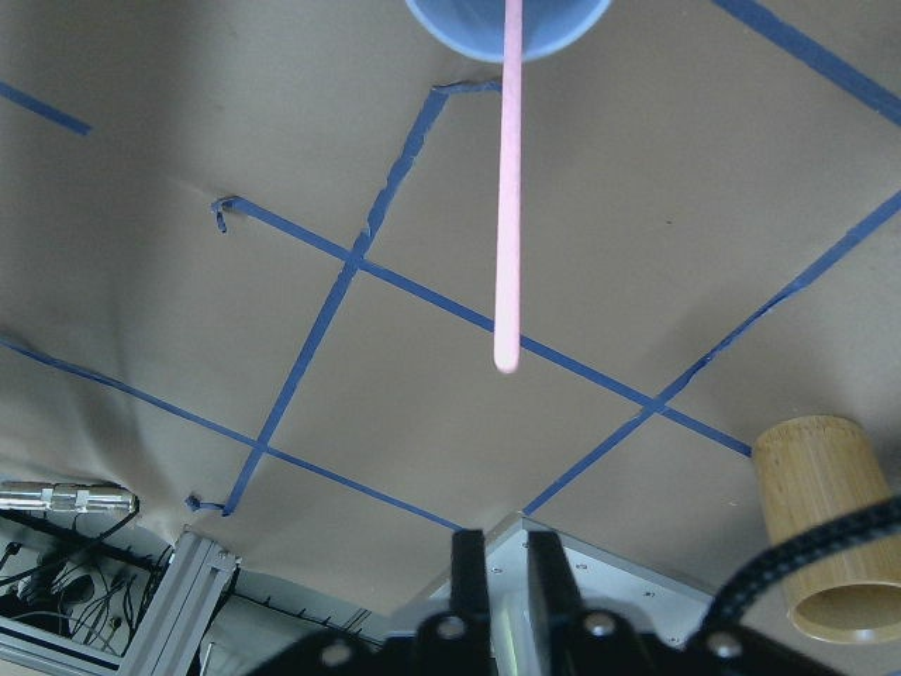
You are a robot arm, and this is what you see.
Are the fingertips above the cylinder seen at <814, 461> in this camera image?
no

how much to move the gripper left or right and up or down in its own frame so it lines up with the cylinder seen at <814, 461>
right by 9.2 inches, down by 2.1 inches

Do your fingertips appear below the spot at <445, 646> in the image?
no

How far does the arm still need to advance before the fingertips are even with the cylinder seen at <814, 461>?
11.0 inches

